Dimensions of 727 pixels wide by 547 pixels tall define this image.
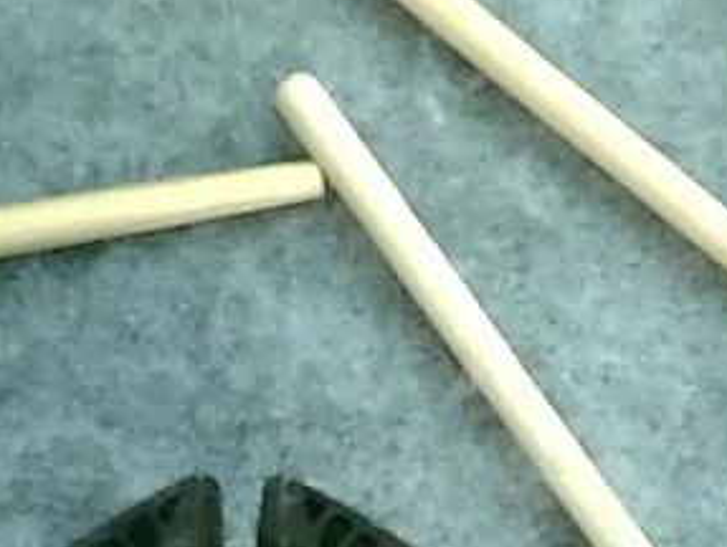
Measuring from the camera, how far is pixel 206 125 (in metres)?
0.13

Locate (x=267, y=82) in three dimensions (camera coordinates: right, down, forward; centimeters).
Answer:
(-1.1, -2.3, 13.4)

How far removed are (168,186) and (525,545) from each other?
0.201ft

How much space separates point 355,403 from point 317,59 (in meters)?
0.04

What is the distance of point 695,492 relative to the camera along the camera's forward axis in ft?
0.47

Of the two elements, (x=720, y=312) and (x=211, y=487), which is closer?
(x=211, y=487)

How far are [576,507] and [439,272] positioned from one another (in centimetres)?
3.3

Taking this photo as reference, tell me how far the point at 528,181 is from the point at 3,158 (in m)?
0.06

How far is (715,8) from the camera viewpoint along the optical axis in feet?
0.48

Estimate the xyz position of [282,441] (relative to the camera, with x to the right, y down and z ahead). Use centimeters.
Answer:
(-1.0, 2.0, 13.4)

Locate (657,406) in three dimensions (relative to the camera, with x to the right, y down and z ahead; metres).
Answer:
(0.036, 0.017, 0.144)

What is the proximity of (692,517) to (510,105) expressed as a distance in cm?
5.6

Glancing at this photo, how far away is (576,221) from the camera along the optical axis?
142 mm

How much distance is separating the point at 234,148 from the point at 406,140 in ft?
0.07

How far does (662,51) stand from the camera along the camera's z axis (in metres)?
0.14

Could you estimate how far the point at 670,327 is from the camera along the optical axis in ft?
0.47

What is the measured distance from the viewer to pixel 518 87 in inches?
5.46

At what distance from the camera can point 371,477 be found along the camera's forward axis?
13.6 centimetres

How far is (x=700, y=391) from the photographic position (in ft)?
0.48
